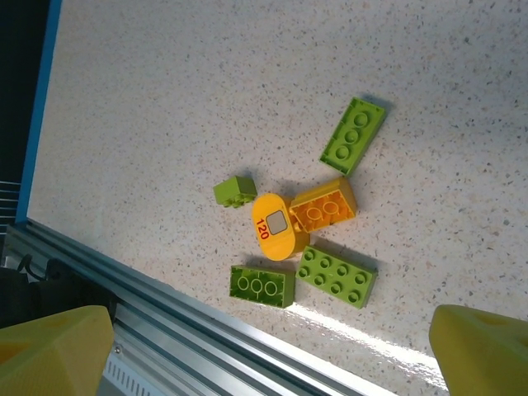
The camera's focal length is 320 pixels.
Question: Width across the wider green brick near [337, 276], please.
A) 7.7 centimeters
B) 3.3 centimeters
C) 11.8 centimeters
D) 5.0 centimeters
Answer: B) 3.3 centimeters

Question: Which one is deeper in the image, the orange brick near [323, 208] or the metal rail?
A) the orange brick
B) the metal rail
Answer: B) the metal rail

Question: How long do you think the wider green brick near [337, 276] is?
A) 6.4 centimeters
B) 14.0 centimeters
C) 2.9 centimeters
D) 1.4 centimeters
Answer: A) 6.4 centimeters

